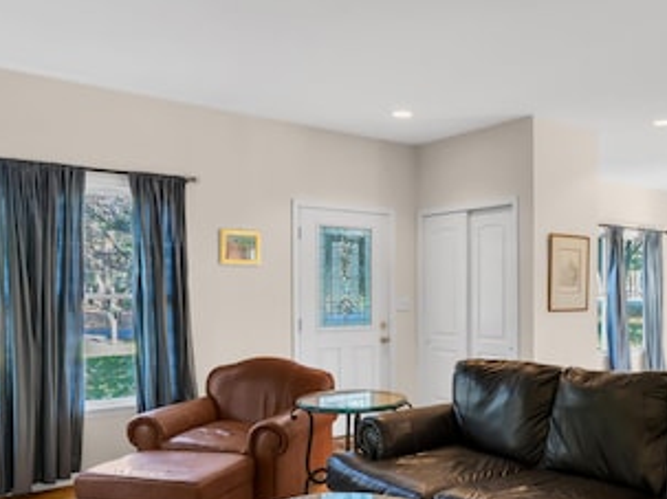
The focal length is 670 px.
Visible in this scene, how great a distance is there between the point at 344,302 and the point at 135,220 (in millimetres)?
1768

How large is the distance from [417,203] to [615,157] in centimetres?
205

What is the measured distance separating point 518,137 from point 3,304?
11.8 ft

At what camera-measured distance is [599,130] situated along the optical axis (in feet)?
17.1

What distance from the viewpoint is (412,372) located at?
5980mm

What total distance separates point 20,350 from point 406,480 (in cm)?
265

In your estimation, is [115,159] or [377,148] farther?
[377,148]

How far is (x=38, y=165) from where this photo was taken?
4602 millimetres

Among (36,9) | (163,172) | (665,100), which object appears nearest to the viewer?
(36,9)

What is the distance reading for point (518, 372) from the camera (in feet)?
11.0

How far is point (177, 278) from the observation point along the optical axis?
16.2 feet

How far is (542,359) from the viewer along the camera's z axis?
4884mm

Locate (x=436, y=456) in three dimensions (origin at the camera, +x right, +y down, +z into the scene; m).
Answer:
(0.53, 1.05, 3.30)

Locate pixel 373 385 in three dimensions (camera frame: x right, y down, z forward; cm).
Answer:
(37, 120, 583)

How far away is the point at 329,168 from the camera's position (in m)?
5.68

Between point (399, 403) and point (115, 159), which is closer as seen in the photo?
point (399, 403)

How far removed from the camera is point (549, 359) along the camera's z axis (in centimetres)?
491

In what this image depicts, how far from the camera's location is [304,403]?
3676mm

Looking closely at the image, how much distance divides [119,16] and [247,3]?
678mm

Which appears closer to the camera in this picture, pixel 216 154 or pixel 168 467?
pixel 168 467

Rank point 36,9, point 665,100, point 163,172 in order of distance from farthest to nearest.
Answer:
1. point 163,172
2. point 665,100
3. point 36,9

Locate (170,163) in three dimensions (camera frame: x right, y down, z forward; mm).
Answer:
(-1100, -599, 5071)

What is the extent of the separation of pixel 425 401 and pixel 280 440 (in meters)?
2.41
